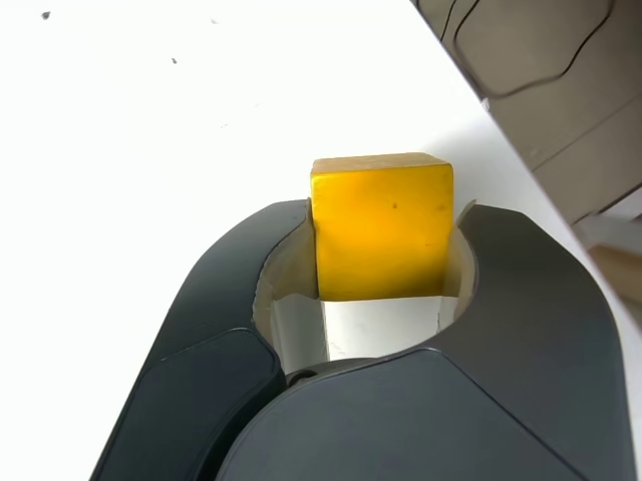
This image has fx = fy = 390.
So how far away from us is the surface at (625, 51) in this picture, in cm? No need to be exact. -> Roughly 97 cm.
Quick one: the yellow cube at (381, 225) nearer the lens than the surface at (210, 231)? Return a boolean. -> True
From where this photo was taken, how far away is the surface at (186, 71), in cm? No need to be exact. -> Estimated at 30 cm.
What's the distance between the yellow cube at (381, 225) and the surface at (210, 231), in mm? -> 236 mm or so.
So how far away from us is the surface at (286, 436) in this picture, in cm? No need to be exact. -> Around 5 cm.
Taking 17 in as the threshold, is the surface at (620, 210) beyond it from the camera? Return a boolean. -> True
